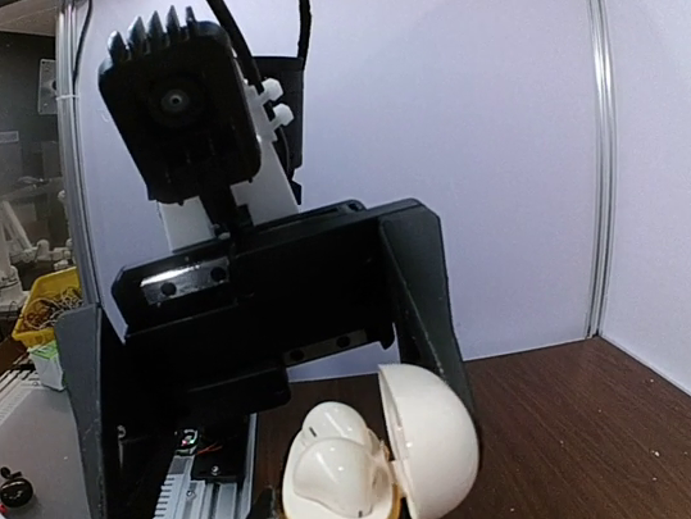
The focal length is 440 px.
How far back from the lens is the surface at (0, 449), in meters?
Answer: It's roughly 0.479 meters from the lens.
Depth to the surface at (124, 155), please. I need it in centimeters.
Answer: About 65.5 centimeters.
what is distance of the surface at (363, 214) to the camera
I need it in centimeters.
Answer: Roughly 14.2 centimeters.
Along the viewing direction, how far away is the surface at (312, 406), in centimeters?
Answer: Maybe 65.0 centimeters.
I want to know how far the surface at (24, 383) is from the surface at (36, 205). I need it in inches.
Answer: It's about 22.9 inches.
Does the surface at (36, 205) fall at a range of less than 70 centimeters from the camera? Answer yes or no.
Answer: No.
